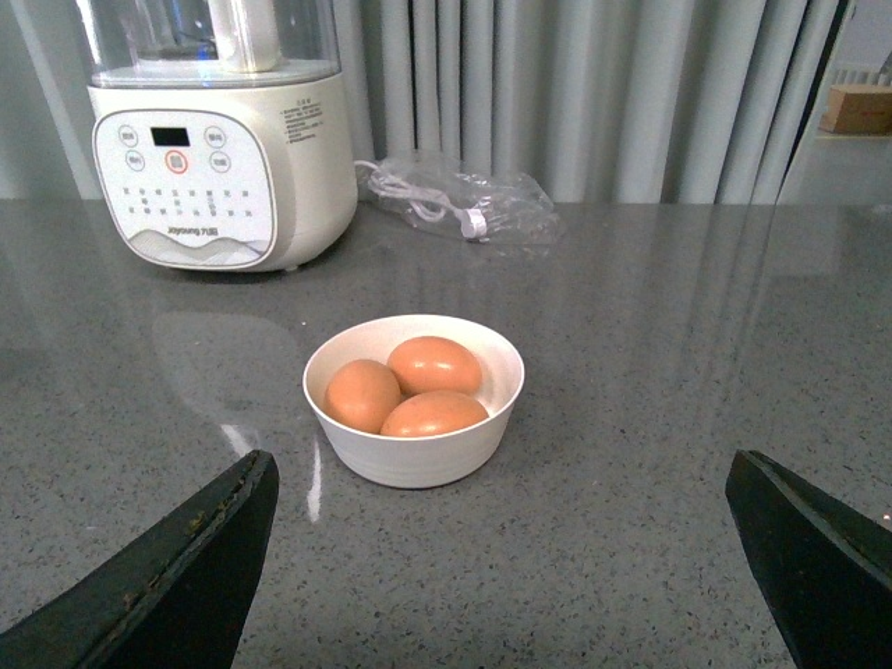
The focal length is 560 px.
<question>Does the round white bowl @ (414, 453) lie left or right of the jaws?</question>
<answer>left</answer>
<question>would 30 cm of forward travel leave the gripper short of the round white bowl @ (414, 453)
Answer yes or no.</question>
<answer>no</answer>
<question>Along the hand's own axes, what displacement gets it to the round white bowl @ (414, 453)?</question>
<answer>2.4 cm to the left; 10.9 cm down; 12.7 cm forward</answer>
